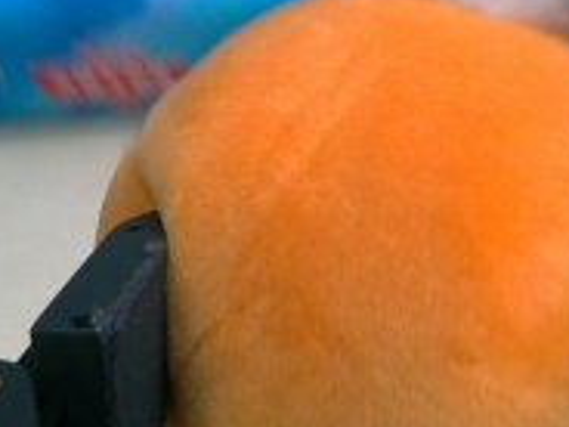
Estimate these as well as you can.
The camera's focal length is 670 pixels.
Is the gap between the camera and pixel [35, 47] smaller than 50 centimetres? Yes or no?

Yes

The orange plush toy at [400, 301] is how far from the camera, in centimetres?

7.3 centimetres

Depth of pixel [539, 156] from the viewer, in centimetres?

7.9 centimetres

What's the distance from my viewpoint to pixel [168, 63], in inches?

10.9 inches

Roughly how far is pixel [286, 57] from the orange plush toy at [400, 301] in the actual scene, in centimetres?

3.7 centimetres

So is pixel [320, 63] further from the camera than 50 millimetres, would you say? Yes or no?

Yes

